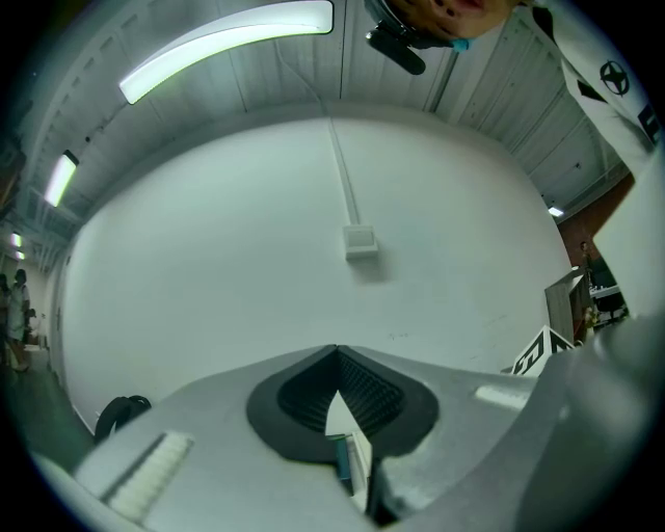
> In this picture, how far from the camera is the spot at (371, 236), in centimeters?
I'd estimate 40.4cm.
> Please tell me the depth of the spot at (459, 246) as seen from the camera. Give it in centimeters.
That's 45.6cm.
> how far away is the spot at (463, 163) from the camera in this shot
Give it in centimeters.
Maybe 62.5cm.
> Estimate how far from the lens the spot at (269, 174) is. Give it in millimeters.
Looks like 529mm.
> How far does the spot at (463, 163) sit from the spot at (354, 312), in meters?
Just about 0.984m.
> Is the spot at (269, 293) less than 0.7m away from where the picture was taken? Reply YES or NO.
YES.
